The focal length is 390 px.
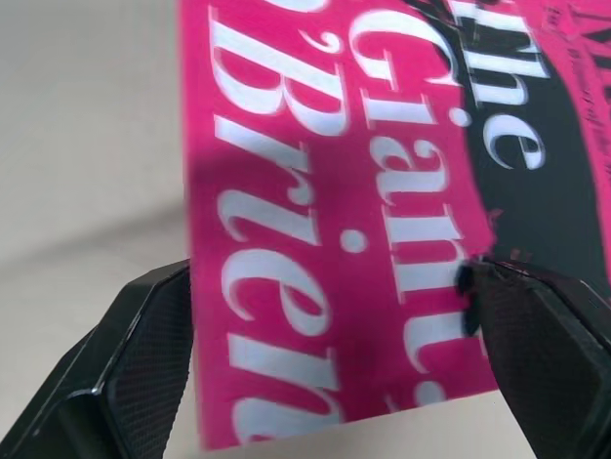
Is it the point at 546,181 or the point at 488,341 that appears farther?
the point at 546,181

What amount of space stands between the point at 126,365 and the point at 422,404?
7.2 centimetres

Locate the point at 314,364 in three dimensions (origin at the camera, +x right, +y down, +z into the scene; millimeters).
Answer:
(2, 31, 90)

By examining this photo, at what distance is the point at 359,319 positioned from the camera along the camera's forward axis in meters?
0.091

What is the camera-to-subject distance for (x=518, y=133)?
12.4 centimetres

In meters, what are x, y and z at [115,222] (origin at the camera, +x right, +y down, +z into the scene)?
(-0.067, -0.003, 0.135)

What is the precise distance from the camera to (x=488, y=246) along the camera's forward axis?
108 mm

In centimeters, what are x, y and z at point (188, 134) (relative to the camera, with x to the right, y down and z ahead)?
(-2.7, -2.2, 9.0)

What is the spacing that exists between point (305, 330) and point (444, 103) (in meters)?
0.081

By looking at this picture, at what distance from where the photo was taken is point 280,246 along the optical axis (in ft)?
0.292

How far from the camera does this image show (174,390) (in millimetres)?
78

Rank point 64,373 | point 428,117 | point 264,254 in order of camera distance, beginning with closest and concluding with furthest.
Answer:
1. point 64,373
2. point 264,254
3. point 428,117

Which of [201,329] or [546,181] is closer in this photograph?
[201,329]

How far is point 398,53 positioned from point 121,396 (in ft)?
0.375

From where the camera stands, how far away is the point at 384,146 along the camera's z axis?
0.106m

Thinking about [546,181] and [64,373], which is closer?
[64,373]

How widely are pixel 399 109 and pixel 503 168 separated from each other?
3.8 cm

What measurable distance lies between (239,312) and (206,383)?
0.050 ft

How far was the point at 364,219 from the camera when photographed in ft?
0.323

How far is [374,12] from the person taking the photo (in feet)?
0.400

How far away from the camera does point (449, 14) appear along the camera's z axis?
0.429 ft

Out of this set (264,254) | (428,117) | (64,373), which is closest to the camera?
(64,373)

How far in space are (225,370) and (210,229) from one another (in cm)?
3.0
